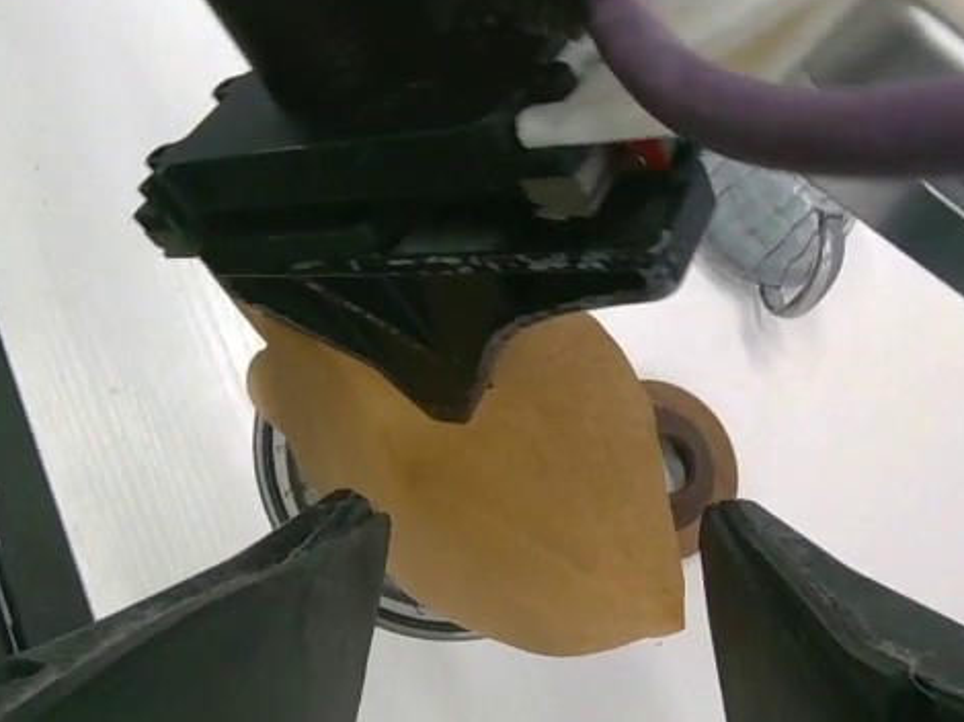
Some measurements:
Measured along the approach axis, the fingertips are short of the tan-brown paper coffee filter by 3.4 cm.
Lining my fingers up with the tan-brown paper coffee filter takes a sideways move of 0.7 cm to the left.
